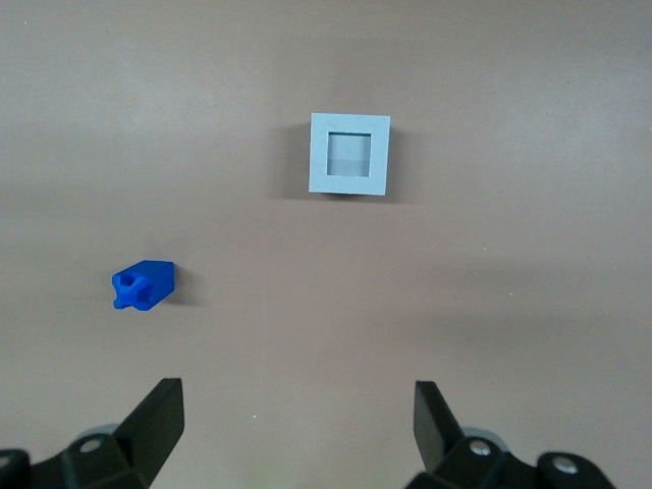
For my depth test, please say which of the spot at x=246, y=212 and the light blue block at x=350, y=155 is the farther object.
spot at x=246, y=212
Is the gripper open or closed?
Open
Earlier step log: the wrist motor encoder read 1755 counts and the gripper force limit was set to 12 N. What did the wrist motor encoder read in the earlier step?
1755 counts
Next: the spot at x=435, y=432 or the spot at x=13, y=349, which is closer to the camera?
spot at x=435, y=432
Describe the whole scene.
Two blue items rest apart on a plain greyish-beige surface: a pale blue square with a recessed center and a smaller, deep blue piece with hollows in its end. Two black gripper fingers reach in from the bottom corners, and neither is touching anything.
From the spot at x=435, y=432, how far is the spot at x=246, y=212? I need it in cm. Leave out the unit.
47.3
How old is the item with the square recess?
The photo can't show how old it is.
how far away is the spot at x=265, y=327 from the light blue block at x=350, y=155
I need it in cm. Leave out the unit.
28.2
